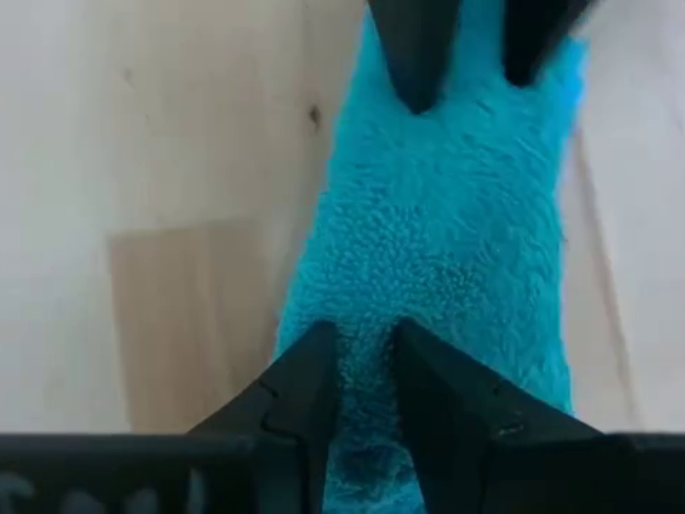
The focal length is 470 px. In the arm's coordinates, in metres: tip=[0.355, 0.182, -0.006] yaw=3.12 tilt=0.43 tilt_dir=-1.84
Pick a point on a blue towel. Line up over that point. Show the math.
Blue towel: pixel (433, 249)
Going straight down, the gripper lands at: (362, 338)
Offset right in the picture ≈ 0.016 m
Offset up in the picture ≈ 0.021 m
Picture right, in the arm's axes = (cos(yaw), sin(yaw)) = (cos(3.12), sin(3.12)) = (-1.000, 0.022)
Picture up, in the arm's axes = (-sin(yaw), cos(yaw)) = (-0.022, -1.000)
Move = offset right * picture right + offset up * picture up = 0.016 * (-1.000, 0.022) + 0.021 * (-0.022, -1.000) = (-0.016, -0.021) m
Goal = tip + move = (0.355, 0.182) + (-0.016, -0.021) = (0.339, 0.161) m
Length of the move = sqrt((-0.016)^2 + (-0.021)^2) = 0.026 m
Lined up to begin with (within 0.02 m)? 0.026 >= 0.02, so no
